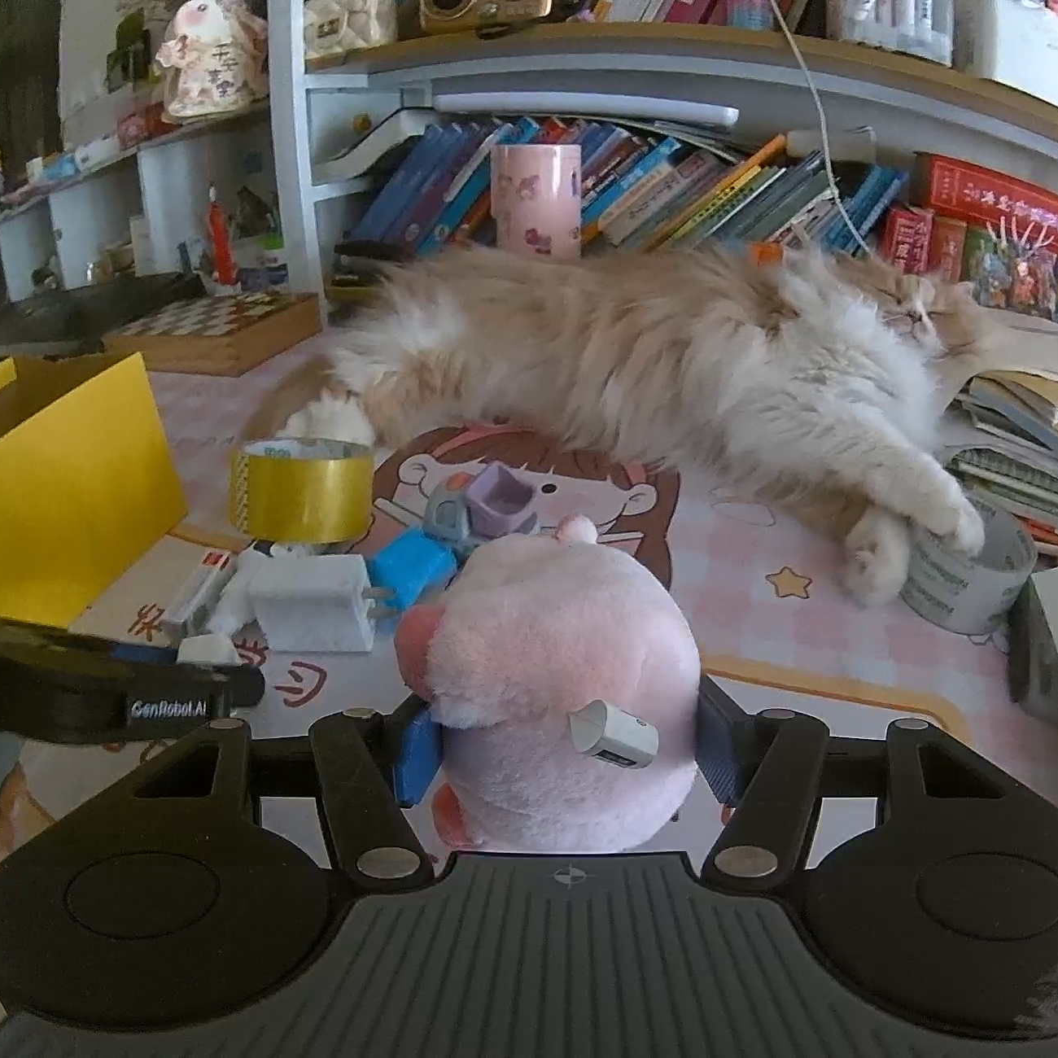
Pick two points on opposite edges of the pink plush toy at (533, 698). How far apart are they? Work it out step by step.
True size ≈ 5.3 cm
Edge pixels: (435, 721), (700, 661)
Apparent size = √((700 − 435)² + (721 − 661)²) = 272 px
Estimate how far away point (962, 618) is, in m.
0.268
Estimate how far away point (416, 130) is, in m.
0.546
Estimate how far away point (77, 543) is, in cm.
26.0
